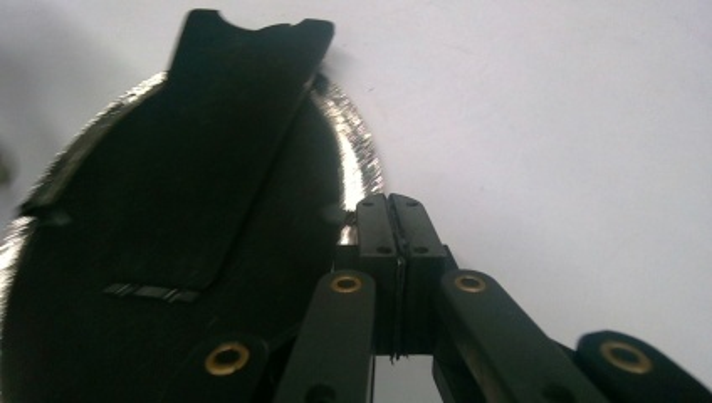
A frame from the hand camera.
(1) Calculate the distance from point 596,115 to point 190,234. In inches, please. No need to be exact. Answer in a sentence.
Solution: As the crow flies, point 596,115 to point 190,234 is 7 in.
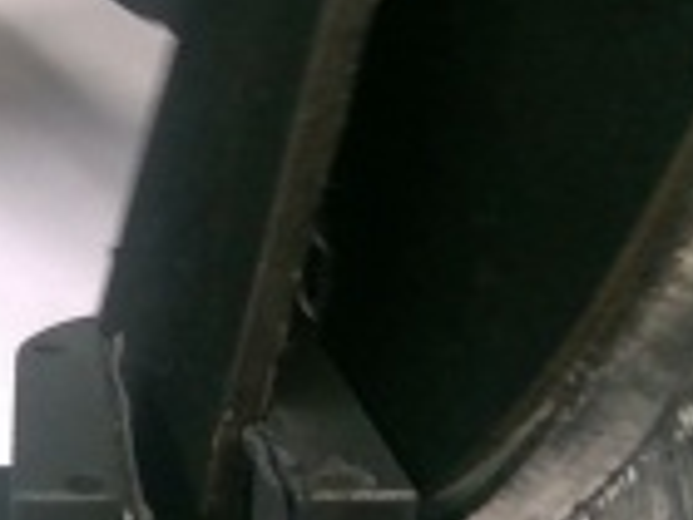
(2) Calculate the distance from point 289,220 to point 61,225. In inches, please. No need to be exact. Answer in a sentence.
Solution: As the crow flies, point 289,220 to point 61,225 is 5 in.
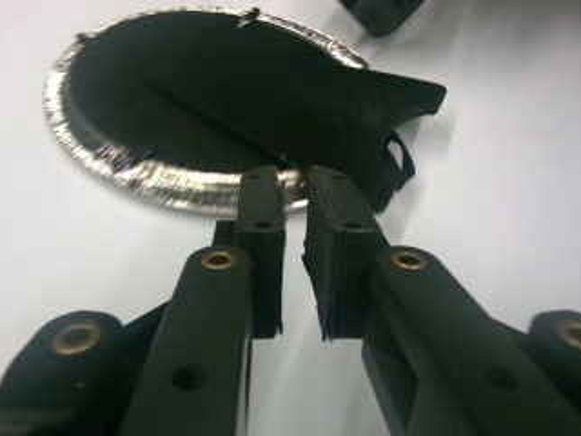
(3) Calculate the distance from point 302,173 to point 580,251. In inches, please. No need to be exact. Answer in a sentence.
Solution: As the crow flies, point 302,173 to point 580,251 is 4 in.
